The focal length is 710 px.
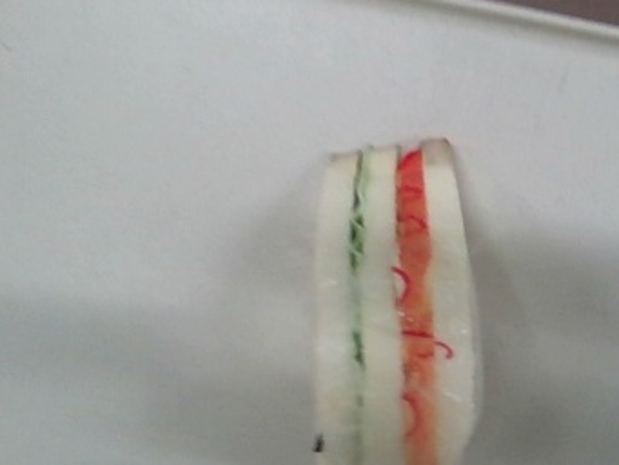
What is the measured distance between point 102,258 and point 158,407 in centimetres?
6.6

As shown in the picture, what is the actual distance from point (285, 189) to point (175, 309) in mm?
67

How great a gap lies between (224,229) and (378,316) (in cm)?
8.5

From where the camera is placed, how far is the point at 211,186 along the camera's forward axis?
0.928 feet

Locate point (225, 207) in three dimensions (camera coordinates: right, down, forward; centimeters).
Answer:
(-3.1, -0.9, 28.3)

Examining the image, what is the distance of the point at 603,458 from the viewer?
277 millimetres

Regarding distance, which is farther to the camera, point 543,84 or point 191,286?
point 191,286

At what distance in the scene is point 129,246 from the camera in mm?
293

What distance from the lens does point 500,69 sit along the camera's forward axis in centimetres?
25.7

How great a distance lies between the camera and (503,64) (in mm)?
256

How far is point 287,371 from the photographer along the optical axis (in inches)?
11.49

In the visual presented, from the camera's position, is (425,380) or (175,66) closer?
(425,380)

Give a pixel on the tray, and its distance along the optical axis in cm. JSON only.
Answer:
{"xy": [106, 175], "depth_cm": 28.9}

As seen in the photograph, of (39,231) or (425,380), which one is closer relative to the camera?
(425,380)

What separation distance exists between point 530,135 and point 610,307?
7.6cm

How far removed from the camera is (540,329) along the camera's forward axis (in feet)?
0.89

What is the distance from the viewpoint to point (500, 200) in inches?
10.45

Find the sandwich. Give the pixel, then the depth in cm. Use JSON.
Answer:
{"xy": [398, 358], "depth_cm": 22.0}

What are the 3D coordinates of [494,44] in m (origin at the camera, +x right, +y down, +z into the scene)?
(0.069, -0.070, 0.256)
